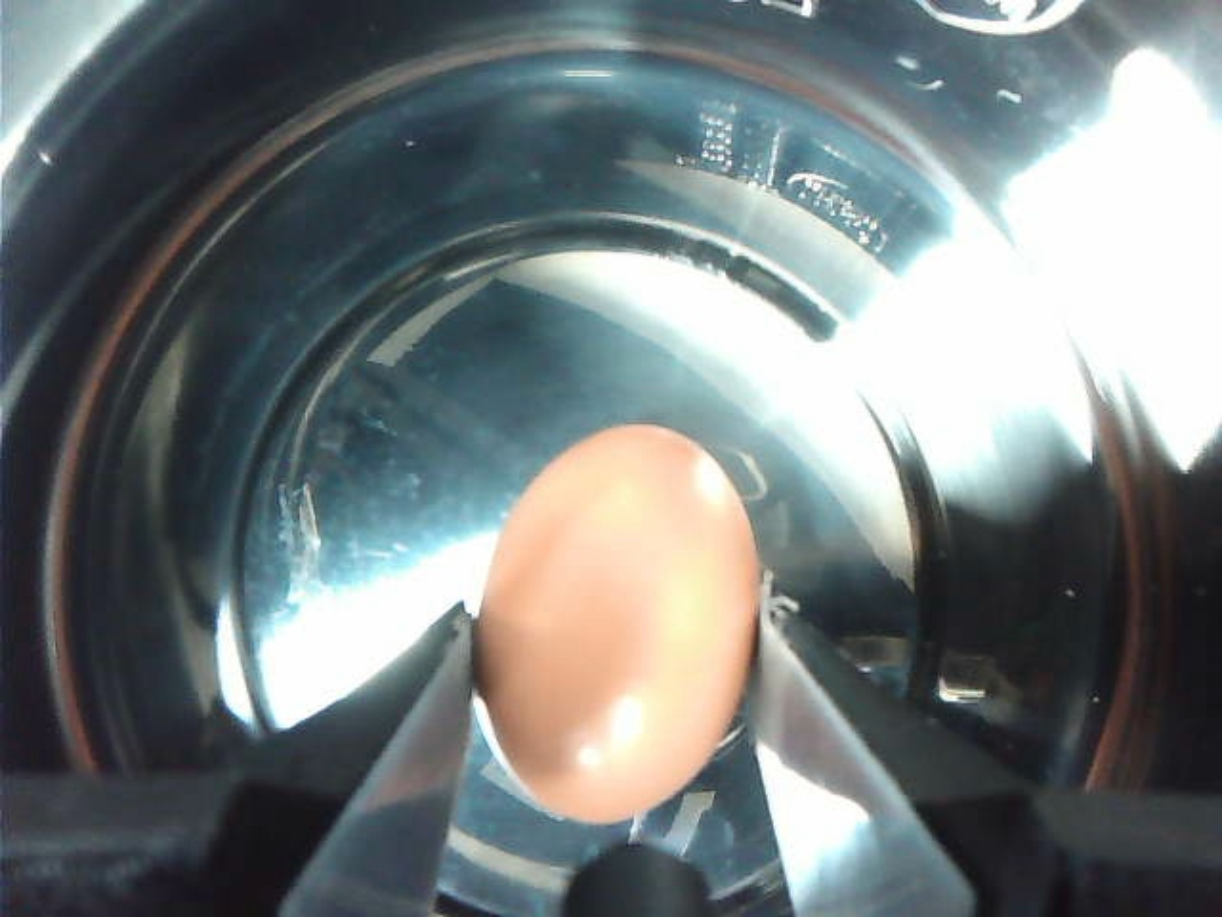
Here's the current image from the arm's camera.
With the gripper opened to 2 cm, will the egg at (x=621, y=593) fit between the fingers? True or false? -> False.
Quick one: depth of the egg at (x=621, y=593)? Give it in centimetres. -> 11.2 cm.
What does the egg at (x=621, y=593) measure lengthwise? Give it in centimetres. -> 5.6 cm.
